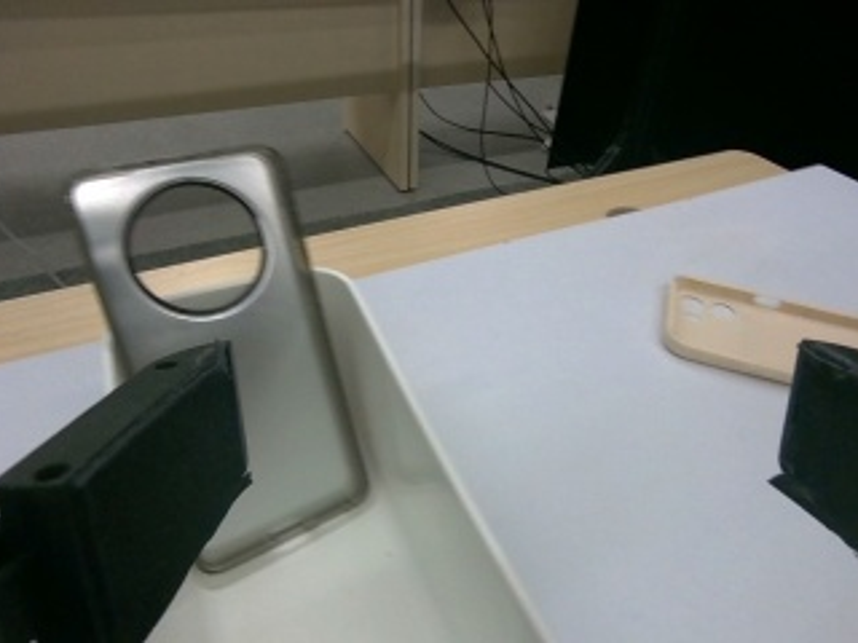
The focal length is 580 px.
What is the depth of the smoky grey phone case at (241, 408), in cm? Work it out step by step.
Actual size ≈ 16.7 cm
Edges: (170, 161), (281, 542)
Size in the image = sqrt((281 - 170)^2 + (542 - 161)^2) = 397 px
Distance = focal length * actual size / size in the image = 580 * 16.7 / 397 = 24.4 cm
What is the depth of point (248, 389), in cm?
24.5
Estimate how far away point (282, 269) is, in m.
0.25
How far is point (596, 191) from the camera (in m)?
0.59
